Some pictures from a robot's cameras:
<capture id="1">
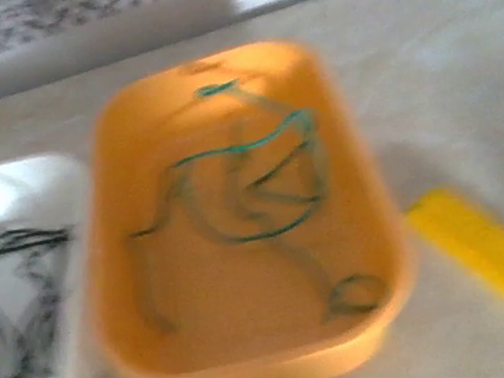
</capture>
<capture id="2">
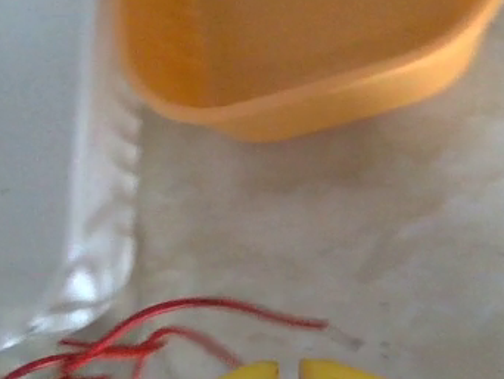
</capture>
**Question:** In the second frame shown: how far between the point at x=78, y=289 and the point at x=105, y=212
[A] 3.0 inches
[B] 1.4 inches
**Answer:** B

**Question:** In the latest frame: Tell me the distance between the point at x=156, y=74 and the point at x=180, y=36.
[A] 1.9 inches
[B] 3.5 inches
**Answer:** A

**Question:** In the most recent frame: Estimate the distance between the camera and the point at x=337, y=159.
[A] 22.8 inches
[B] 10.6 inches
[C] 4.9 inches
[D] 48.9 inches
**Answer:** B

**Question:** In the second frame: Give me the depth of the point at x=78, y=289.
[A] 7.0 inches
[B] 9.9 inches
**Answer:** B

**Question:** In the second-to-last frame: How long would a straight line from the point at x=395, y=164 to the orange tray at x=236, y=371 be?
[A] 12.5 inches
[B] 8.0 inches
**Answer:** B

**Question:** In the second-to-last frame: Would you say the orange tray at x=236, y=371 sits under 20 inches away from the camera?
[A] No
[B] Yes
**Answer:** B

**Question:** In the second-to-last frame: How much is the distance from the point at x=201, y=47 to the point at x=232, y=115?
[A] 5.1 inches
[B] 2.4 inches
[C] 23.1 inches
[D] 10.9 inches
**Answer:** A

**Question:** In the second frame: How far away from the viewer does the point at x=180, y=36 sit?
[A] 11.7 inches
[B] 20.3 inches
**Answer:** A

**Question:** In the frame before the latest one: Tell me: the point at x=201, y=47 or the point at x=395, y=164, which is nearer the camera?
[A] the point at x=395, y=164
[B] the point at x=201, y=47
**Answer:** A

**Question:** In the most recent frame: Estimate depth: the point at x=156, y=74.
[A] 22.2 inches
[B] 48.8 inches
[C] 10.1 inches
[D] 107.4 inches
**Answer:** C

